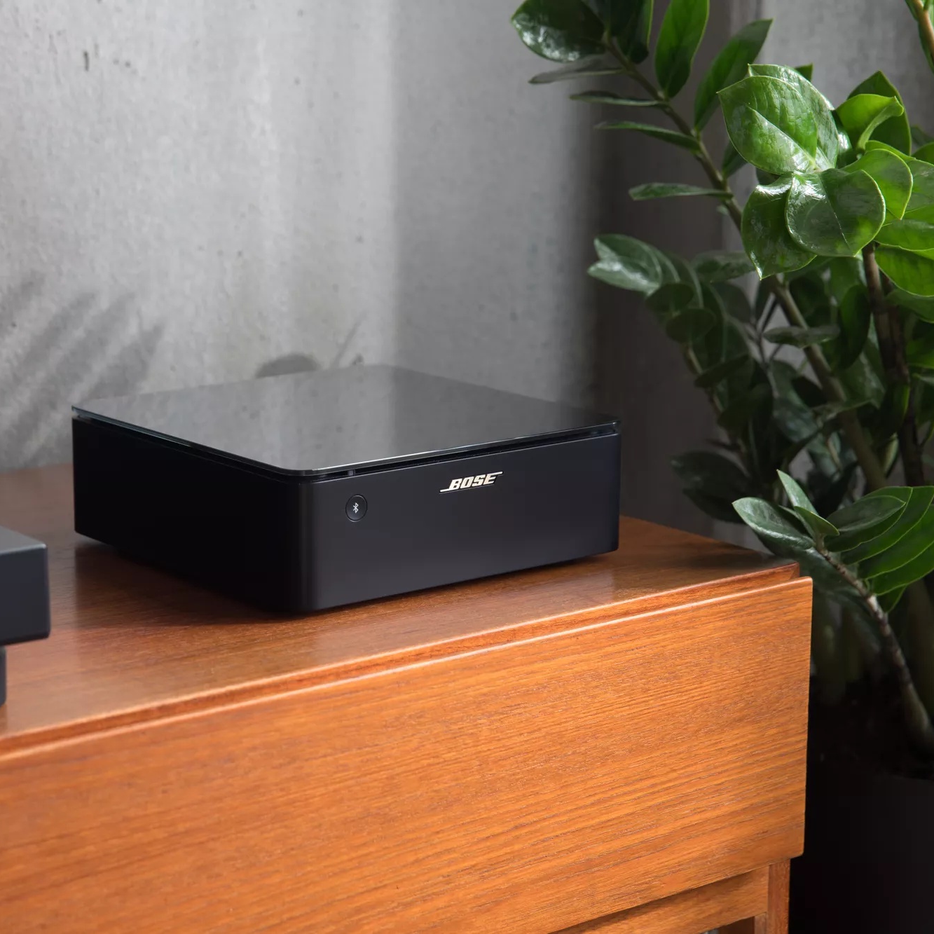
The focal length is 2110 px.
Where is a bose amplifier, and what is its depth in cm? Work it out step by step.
Pixel: (345, 484)
Edge pixels: (76, 484), (619, 484)
Span in the image = 619 - 76 = 543 px
True span: about 28.3 cm
Distance = focal length * true span / span in the image = 2110 * 28.3 / 543 = 110.0 cm
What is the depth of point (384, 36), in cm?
144.7
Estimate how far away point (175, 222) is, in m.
1.40
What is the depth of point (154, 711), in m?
0.94
